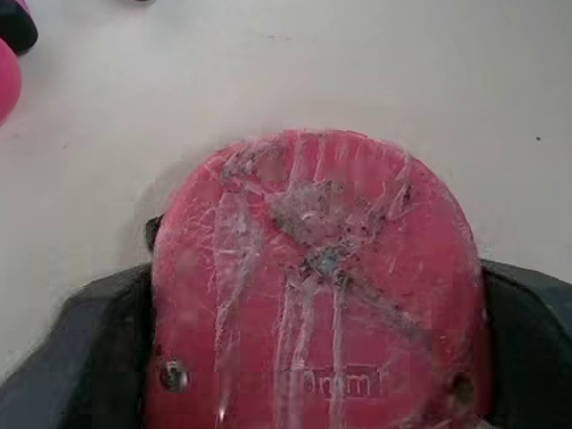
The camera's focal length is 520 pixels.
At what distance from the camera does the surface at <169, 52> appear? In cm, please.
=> 12.1 cm
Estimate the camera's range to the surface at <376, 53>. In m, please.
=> 0.122 m
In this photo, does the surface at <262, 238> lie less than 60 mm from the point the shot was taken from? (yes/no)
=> no
